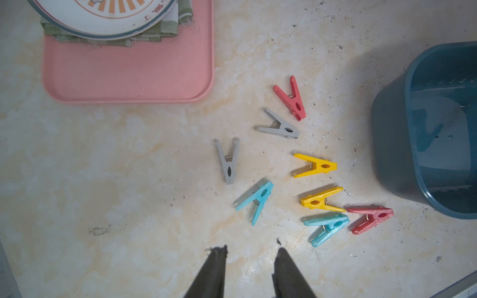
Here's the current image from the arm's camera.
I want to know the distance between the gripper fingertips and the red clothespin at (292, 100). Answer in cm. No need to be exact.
18 centimeters, roughly.
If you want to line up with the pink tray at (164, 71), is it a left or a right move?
It's left for the pink tray at (164, 71).
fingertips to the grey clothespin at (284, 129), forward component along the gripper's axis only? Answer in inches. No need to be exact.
It's 6 inches.
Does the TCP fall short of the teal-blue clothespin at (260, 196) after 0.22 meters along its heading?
No.
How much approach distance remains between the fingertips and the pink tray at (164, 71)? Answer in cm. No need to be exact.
19 centimeters in the pointing direction.
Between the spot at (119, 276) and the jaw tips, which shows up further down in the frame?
In the frame, the spot at (119, 276) appears further down.
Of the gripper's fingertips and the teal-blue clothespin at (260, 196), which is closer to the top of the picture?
The teal-blue clothespin at (260, 196) is closer to the top edge than the gripper's fingertips.
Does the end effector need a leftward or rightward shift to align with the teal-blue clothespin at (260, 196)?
Right, I think.
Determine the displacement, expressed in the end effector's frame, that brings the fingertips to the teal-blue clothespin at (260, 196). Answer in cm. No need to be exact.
It's 2 centimeters to the right, 5 centimeters down and 11 centimeters forward.
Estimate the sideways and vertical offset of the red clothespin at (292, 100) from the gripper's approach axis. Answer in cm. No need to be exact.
In the gripper's own frame, pointing the fingers straight at the red clothespin at (292, 100) calls for a shift of 6 centimeters to the right and 5 centimeters up.
